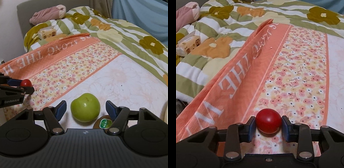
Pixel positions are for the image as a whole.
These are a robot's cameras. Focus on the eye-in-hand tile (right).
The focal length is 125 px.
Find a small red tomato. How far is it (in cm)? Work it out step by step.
Position in the image: (268, 122)
Edge pixels: (259, 111), (277, 132)
Span in pixels = sqrt((277 - 259)^2 + (132 - 111)^2) = 28 px
Real span: about 3.3 cm
Depth = focal length * real span / span in pixels = 125 * 3.3 / 28 = 14.7 cm
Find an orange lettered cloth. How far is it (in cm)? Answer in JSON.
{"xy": [231, 82], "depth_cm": 15.8}
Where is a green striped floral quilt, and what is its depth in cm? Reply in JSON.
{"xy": [271, 13], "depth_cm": 80.4}
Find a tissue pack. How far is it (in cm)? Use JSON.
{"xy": [188, 45], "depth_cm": 53.2}
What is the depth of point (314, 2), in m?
1.108
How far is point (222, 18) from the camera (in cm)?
75.4
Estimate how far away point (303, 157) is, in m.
0.059
